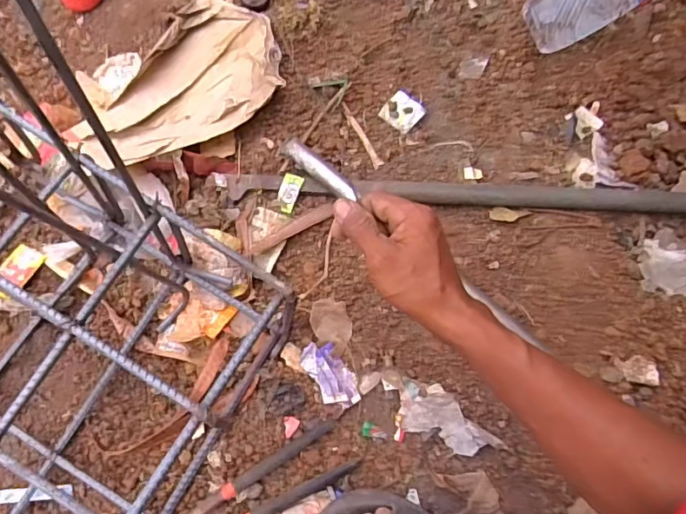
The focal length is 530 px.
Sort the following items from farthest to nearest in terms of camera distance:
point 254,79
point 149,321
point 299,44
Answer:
point 299,44, point 254,79, point 149,321

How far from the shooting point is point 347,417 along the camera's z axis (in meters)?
0.58

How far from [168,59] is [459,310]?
54.3 cm

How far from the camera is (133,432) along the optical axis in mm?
559

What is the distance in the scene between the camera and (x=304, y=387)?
58.4 centimetres

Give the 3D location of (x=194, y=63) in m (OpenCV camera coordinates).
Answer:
(-0.204, -0.262, 0.705)

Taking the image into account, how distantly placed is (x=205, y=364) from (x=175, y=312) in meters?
0.08

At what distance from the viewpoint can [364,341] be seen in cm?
61.2

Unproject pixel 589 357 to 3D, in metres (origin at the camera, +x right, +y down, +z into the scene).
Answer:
(0.276, 0.114, 0.614)

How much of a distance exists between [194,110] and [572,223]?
0.50m

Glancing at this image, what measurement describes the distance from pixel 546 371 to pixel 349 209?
182mm

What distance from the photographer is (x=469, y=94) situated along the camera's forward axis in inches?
29.43

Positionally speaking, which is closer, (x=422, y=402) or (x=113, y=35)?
(x=422, y=402)

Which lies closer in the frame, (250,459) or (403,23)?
(250,459)

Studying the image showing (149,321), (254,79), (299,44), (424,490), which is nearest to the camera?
(424,490)

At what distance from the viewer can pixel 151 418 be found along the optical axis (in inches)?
22.47

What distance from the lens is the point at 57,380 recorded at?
572mm

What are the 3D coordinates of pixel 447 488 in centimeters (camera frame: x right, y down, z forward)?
(10.6, 24.0, 55.0)

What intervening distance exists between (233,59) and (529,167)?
1.381ft

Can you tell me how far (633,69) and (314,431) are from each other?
66.7 cm

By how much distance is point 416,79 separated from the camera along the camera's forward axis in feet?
2.50

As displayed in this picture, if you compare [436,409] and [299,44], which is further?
[299,44]

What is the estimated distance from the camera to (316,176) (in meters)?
0.65
